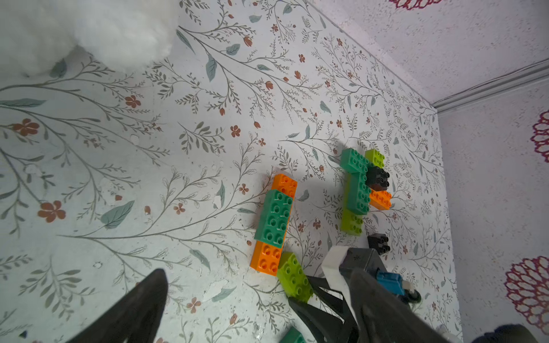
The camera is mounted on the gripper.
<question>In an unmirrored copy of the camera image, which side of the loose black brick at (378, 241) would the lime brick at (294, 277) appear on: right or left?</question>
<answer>Left</answer>
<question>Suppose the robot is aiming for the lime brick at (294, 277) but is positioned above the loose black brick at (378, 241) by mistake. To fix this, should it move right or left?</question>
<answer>Left</answer>
